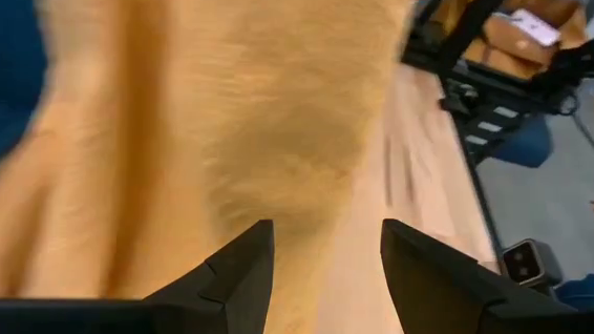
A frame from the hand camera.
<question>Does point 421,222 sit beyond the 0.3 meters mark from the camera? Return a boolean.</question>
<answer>True</answer>
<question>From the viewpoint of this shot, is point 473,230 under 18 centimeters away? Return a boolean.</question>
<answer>False</answer>
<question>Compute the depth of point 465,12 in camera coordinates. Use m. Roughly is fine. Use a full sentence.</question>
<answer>The depth of point 465,12 is 0.61 meters.</answer>
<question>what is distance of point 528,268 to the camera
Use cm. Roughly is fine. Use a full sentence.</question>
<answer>From the viewpoint of this photo, point 528,268 is 37 centimeters away.</answer>
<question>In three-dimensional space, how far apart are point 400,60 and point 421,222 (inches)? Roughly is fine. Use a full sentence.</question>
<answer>Taking depth into account, point 400,60 and point 421,222 are 16 inches apart.</answer>
